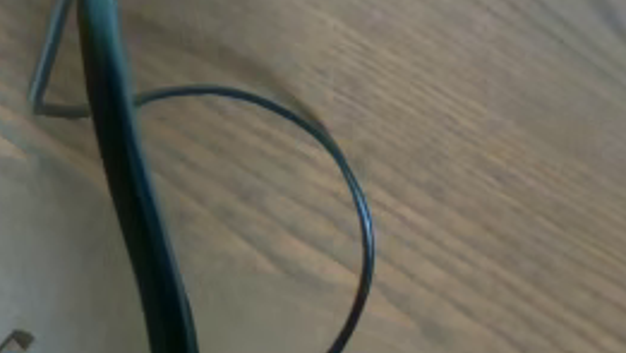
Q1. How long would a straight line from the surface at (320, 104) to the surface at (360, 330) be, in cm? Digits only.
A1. 12.1

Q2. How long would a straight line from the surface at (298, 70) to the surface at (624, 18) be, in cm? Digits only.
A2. 23.2

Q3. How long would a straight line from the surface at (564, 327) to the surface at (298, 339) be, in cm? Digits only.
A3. 16.7

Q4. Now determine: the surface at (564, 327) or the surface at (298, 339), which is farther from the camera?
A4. surface at (564, 327)

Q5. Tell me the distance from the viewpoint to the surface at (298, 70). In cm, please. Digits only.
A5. 41.9

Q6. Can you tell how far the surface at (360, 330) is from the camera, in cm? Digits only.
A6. 41.8

